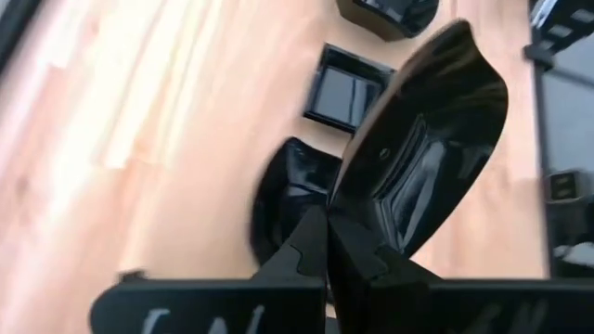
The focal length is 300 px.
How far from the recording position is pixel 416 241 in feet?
0.395

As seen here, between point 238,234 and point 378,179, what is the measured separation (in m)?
0.117

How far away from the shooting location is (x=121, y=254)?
12.31 inches

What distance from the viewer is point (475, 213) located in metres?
0.413

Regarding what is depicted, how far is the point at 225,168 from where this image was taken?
20.9 centimetres

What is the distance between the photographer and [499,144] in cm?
45.4

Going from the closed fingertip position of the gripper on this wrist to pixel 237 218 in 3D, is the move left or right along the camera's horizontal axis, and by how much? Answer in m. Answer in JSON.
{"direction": "left", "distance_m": 0.052}

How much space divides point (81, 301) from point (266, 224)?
0.817 feet

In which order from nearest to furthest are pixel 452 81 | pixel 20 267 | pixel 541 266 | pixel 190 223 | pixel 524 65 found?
pixel 452 81
pixel 190 223
pixel 20 267
pixel 541 266
pixel 524 65

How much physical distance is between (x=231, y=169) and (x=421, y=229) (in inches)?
5.26

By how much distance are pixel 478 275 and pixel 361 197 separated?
14.70 inches

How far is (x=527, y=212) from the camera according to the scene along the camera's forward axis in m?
0.432

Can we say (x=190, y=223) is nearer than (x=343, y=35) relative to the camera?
Yes

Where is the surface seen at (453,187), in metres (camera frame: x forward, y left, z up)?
(0.119, -0.061, -0.007)

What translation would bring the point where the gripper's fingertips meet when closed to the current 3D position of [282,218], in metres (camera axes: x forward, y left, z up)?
(0.069, 0.020, -0.010)

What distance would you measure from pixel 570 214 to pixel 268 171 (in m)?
0.453

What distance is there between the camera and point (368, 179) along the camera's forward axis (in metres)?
0.109

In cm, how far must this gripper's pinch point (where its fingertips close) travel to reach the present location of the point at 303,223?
2.3

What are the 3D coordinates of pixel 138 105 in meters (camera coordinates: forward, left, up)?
(0.358, 0.193, 0.077)

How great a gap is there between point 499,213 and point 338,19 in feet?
1.160

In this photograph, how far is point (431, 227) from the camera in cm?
12.1

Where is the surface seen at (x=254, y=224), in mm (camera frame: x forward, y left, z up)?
(180, 27, -32)

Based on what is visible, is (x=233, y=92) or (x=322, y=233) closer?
(x=322, y=233)

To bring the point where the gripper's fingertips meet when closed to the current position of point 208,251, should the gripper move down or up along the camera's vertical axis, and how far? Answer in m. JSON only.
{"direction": "down", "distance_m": 0.033}

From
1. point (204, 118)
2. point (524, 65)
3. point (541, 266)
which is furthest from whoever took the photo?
point (524, 65)

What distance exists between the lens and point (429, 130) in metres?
0.110

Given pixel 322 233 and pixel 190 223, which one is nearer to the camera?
pixel 322 233
